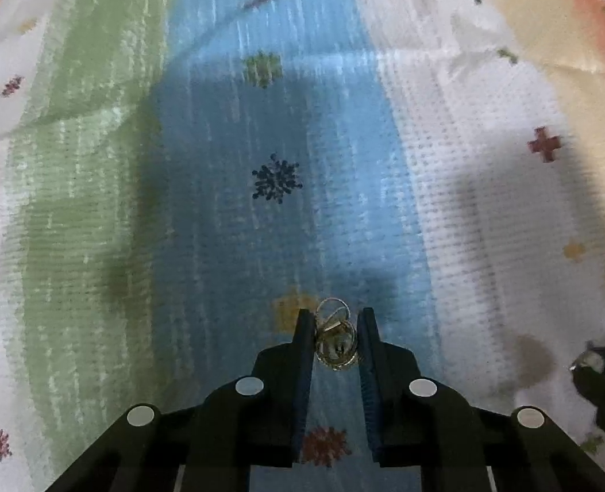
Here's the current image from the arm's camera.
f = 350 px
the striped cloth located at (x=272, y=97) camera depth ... 16 cm
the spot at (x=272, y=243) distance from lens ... 15 cm
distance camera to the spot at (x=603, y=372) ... 11 cm
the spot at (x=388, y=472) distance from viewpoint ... 13 cm
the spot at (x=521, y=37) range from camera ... 17 cm
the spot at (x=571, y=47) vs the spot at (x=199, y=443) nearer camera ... the spot at (x=199, y=443)
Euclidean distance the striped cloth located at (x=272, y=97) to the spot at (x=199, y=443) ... 15 cm
